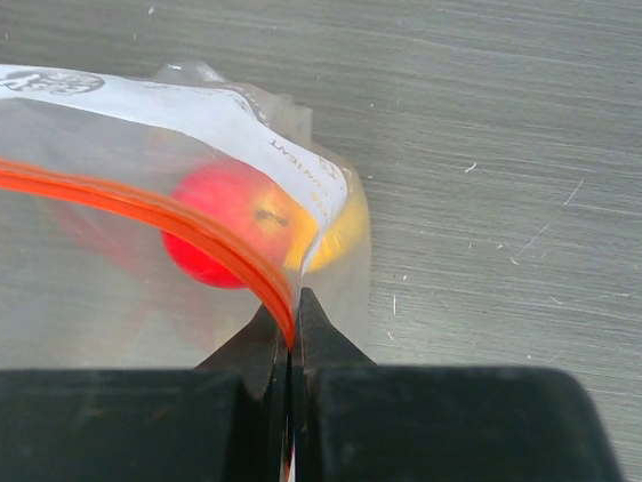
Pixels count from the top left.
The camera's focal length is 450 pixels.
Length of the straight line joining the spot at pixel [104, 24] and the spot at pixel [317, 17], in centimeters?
~19.0 cm
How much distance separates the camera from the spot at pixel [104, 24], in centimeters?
It's roughly 38.9 cm from the lens.
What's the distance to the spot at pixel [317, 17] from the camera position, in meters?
The spot at pixel [317, 17] sits about 0.400 m away.
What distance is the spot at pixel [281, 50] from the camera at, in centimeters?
The camera is 39.6 cm from the spot at pixel [281, 50].
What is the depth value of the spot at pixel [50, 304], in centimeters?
Around 37.2 cm.
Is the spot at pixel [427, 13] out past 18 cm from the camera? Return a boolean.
true
